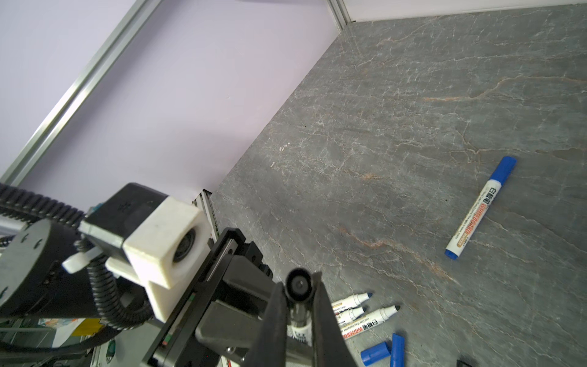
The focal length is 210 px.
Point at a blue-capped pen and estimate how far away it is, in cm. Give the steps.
Pixel: (479, 206)
Edges: (449, 257), (511, 156)
Size in pixels = sqrt((511 - 449)**2 + (257 - 156)**2) = 119 px
Physical size ~ 14.0 cm
Distance = focal length * physical size / size in pixels = 210 * 14.0 / 119 = 24.7 cm
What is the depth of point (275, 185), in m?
0.51
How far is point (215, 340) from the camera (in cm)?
12.7
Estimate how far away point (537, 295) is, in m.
0.20
